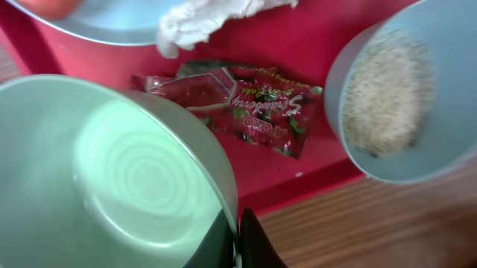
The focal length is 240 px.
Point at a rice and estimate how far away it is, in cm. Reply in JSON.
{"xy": [391, 85], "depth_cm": 17.8}
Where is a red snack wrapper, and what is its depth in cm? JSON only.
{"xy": [252, 104], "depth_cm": 18.3}
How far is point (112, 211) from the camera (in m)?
0.131
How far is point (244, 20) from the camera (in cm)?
16.5
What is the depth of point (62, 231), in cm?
11.9
